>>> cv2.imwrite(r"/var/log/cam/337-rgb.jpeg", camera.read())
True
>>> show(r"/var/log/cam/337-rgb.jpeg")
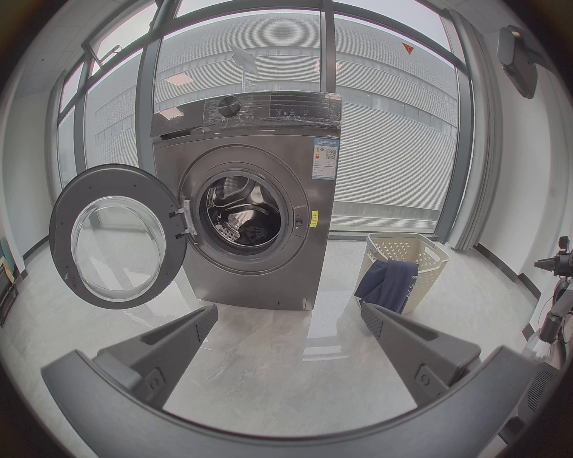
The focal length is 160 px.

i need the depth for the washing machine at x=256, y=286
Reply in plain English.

In camera coordinates, the washing machine at x=256, y=286 has a depth of 24.1 inches.

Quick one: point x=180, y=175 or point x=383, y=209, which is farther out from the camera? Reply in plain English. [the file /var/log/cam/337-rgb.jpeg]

Of the pair point x=383, y=209 and point x=180, y=175, the one farther out is point x=383, y=209.

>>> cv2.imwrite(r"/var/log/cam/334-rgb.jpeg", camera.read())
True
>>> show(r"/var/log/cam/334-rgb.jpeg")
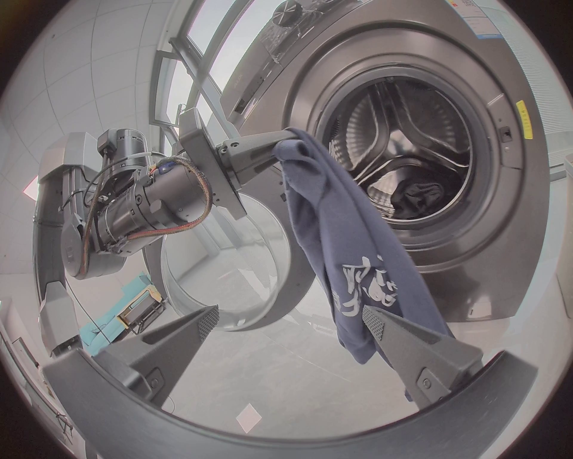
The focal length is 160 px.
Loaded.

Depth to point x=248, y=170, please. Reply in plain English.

Relative to the camera, point x=248, y=170 sits at a depth of 5.0 inches.

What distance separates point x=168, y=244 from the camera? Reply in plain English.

From the lens, point x=168, y=244 is about 11.5 inches away.

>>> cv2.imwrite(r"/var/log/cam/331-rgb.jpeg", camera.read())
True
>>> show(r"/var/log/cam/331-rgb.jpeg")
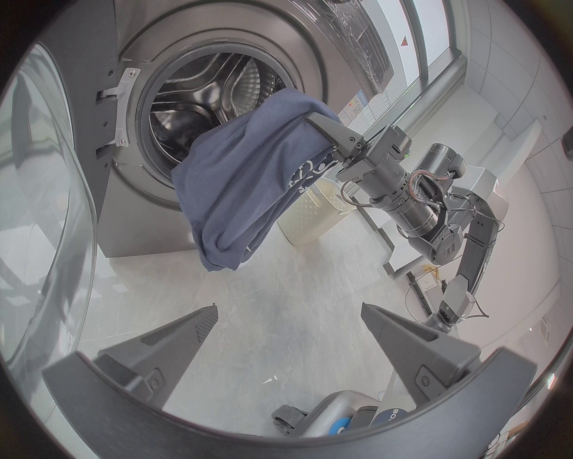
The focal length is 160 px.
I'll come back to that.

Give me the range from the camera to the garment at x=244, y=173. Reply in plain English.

The range from the camera to the garment at x=244, y=173 is 7.1 inches.

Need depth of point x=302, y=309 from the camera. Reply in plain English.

Looking through the camera, point x=302, y=309 is about 26.5 inches away.

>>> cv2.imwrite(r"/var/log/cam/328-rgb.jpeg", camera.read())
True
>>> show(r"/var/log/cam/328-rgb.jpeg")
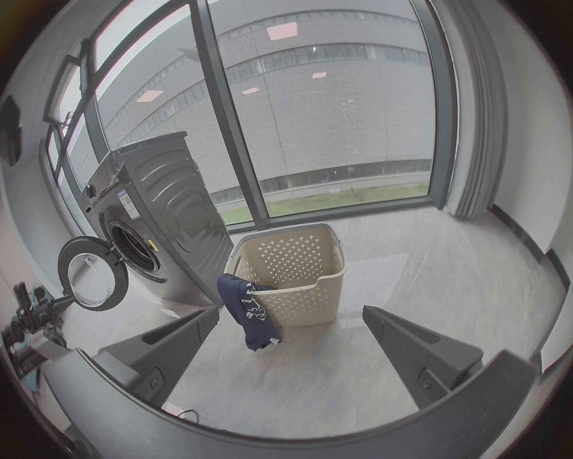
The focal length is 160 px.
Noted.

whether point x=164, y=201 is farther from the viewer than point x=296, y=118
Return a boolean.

false

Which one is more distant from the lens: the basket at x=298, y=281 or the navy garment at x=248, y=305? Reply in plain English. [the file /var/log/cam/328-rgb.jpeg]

Measured from the camera, the farther of the basket at x=298, y=281 and the navy garment at x=248, y=305 is the basket.

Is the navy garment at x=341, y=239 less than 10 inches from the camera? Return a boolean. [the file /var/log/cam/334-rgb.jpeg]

true

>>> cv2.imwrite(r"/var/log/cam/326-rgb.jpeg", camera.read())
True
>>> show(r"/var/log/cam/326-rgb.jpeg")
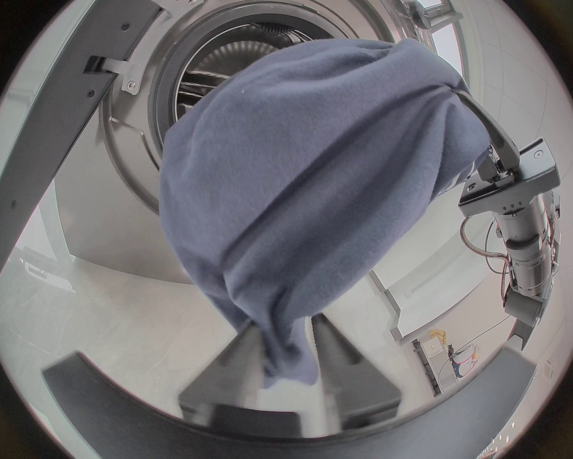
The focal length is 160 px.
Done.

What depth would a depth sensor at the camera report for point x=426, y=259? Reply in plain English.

Point x=426, y=259 has a depth from the camera of 66.2 inches.

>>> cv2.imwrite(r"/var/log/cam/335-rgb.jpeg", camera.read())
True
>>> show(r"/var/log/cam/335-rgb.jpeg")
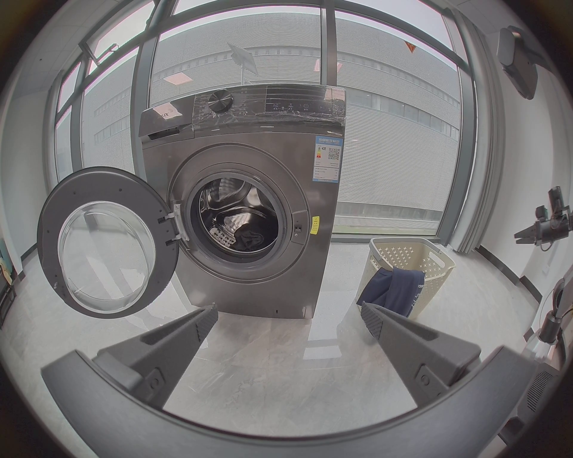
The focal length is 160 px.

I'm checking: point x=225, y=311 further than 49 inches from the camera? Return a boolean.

false

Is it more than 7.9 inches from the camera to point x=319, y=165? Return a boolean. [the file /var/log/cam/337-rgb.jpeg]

true

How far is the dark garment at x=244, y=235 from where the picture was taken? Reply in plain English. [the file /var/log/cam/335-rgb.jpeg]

The estimated depth of the dark garment at x=244, y=235 from the camera is 23.4 inches.

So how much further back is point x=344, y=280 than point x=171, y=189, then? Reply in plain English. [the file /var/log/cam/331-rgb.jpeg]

Depth-wise, point x=344, y=280 exceeds point x=171, y=189 by 27.9 inches.

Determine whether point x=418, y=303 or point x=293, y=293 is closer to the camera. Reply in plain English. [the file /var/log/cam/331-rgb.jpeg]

Of the two, point x=418, y=303 and point x=293, y=293, the one nearest the camera is point x=293, y=293.

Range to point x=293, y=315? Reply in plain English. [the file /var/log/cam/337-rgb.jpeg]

Measured from the camera, point x=293, y=315 is 26.3 inches away.

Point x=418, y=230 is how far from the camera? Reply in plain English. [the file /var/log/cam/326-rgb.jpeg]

Looking through the camera, point x=418, y=230 is about 72.1 inches away.

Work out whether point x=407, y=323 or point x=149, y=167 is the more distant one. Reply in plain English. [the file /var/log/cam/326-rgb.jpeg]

Of point x=407, y=323 and point x=149, y=167, the more distant from the viewpoint is point x=407, y=323.

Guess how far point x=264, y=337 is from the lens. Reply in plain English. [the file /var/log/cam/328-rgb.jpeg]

From the lens, point x=264, y=337 is about 18.8 inches away.

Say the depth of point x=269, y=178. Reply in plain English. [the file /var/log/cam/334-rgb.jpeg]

Measured from the camera, point x=269, y=178 is 12.1 inches away.

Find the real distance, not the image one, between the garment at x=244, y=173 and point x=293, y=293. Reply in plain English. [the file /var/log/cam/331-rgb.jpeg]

The vector from the garment at x=244, y=173 to point x=293, y=293 has a length of 25.6 inches.

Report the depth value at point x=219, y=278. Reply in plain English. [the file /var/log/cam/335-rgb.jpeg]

Seen from the camera, point x=219, y=278 lies at a depth of 21.1 inches.

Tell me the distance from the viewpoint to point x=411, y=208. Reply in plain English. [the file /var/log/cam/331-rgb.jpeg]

The depth of point x=411, y=208 is 6.3 inches.

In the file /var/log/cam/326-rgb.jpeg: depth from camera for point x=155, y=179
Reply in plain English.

The z-distance from the camera to point x=155, y=179 is 7.0 inches.

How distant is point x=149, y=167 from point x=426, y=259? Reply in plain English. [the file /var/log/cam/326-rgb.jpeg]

As the crow flies, point x=426, y=259 to point x=149, y=167 is 105.3 inches.

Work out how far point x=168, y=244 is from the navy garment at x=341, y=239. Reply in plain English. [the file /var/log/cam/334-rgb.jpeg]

Measured in 3D, the distance from point x=168, y=244 to the navy garment at x=341, y=239 is 13.9 inches.

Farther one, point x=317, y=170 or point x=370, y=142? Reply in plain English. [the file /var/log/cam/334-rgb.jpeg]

For point x=317, y=170 versus point x=370, y=142, the deeper object is point x=370, y=142.

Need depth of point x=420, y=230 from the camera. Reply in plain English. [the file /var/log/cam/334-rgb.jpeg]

The z-distance from the camera to point x=420, y=230 is 10.2 inches.

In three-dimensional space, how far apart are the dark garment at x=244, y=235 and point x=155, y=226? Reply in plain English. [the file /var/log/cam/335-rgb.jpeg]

A string stretched from the dark garment at x=244, y=235 to point x=155, y=226 would measure 12.4 inches.

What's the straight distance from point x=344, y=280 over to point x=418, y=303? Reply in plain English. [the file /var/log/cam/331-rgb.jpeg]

The straight-line distance between point x=344, y=280 and point x=418, y=303 is 79.5 inches.

